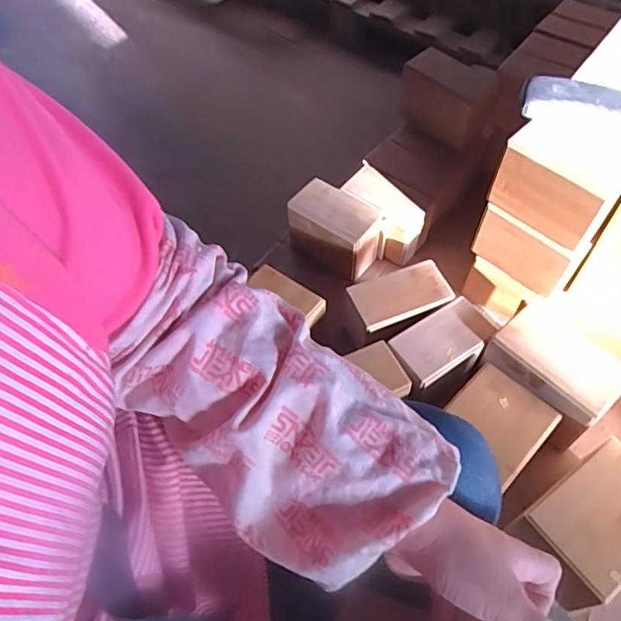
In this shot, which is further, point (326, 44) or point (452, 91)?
point (326, 44)

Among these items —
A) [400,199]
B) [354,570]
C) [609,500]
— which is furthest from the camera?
[400,199]

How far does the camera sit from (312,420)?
310 millimetres

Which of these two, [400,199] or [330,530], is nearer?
[330,530]

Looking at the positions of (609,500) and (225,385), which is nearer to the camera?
(225,385)

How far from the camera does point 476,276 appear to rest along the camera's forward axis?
33.21 inches

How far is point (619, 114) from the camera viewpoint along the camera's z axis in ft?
2.111

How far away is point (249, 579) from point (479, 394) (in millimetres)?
404

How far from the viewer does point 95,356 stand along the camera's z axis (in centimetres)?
25.8

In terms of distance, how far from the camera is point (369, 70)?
1.554 metres

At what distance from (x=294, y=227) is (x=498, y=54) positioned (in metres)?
0.812

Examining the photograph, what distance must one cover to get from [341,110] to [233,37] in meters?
0.469

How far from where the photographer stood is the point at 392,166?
947mm

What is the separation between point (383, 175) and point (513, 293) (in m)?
0.311

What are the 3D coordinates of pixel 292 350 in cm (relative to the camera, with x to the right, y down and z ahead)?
(-1.1, 2.5, 32.3)

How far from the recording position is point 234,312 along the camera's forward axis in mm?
326

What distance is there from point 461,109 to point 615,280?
39.5 centimetres

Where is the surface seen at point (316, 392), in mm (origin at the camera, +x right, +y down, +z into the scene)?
(4, 50, 312)

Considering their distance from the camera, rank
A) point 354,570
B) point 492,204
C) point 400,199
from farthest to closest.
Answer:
point 400,199 > point 492,204 > point 354,570

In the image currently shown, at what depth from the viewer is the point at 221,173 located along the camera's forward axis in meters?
1.556

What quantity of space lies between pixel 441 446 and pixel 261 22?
166.9 centimetres

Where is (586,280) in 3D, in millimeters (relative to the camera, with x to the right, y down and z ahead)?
(392, -42, 726)

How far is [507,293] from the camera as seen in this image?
2.689 feet
